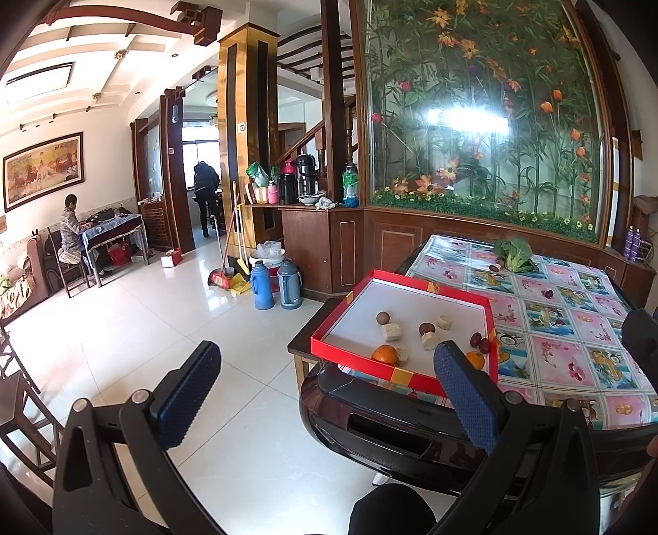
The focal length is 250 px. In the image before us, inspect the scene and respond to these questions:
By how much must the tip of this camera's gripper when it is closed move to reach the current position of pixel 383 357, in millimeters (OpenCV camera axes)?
(69, 67, 153)

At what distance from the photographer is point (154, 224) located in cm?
320.8

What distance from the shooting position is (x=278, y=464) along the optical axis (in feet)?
2.432

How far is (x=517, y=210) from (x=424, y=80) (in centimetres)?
97.0

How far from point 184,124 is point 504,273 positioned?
5.086 metres

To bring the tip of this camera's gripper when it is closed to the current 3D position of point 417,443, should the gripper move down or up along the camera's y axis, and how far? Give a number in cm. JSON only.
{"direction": "down", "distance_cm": 14.8}

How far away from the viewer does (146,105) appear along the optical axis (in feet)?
8.199

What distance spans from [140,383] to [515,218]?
2355mm

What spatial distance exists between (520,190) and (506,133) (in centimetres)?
35.3

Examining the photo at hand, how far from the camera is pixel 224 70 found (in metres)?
1.585

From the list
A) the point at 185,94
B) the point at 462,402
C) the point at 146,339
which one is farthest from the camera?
the point at 185,94

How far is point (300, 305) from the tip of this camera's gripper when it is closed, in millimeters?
1692

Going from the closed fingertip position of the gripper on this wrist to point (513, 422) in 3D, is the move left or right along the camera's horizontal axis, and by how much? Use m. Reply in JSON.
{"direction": "right", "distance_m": 0.053}

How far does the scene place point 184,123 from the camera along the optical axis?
3517mm

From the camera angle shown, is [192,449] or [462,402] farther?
[192,449]

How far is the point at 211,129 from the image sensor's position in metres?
4.134

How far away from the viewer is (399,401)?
0.820 ft

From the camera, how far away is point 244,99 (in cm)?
161.6

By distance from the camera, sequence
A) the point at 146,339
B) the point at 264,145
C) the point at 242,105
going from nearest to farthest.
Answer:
the point at 146,339
the point at 242,105
the point at 264,145

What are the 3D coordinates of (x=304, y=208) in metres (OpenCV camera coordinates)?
(-0.136, -0.408, 1.593)

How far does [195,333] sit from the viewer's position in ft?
4.924

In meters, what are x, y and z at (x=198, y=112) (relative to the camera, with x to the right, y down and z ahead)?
(-2.393, -2.987, 3.638)

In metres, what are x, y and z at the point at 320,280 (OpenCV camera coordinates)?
(-0.039, 0.064, 1.789)

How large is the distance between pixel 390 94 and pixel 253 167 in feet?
3.691

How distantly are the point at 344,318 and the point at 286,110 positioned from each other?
5.700 metres

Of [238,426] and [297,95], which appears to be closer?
[238,426]
